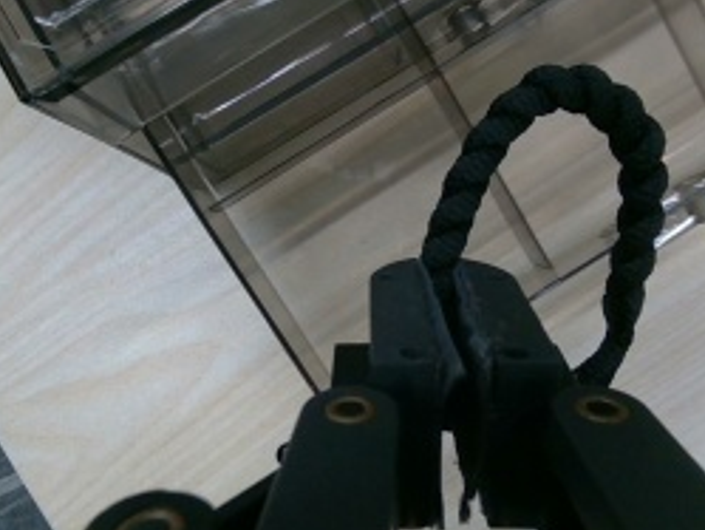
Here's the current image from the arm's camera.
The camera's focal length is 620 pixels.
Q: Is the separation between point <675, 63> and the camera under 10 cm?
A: no
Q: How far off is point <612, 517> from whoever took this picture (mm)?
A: About 55 mm.
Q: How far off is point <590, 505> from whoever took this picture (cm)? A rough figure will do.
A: It's roughly 6 cm from the lens.
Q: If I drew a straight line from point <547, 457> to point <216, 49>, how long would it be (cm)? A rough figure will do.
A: Somewhere around 10 cm.
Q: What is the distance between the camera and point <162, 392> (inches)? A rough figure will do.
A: That's 9 in.
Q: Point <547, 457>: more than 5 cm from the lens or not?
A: yes
